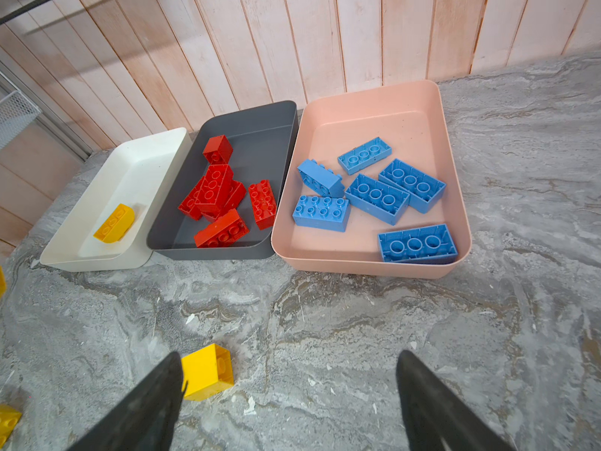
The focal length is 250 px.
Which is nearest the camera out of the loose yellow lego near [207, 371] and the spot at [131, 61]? The loose yellow lego near [207, 371] is the nearer one.
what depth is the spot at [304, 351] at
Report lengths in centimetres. Its depth is about 24.4 centimetres.
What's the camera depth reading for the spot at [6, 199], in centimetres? It's roughly 52.8 centimetres from the lens.
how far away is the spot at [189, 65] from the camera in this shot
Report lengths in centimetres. Estimated at 47.4 centimetres.
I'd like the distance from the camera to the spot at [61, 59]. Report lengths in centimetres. I'd estimate 49.1 centimetres.
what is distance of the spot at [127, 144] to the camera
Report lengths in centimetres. Approximately 51.2 centimetres.
